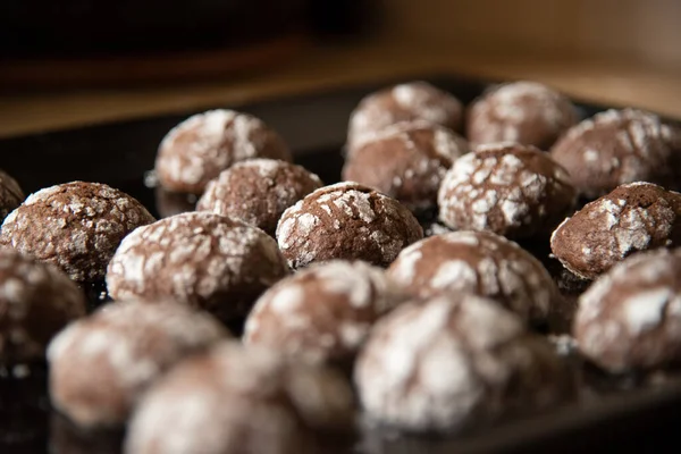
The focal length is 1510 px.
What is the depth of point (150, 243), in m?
0.38
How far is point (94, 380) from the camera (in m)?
0.32
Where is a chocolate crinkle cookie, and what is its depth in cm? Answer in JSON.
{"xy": [456, 368], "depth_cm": 31.0}
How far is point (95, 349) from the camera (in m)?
0.32
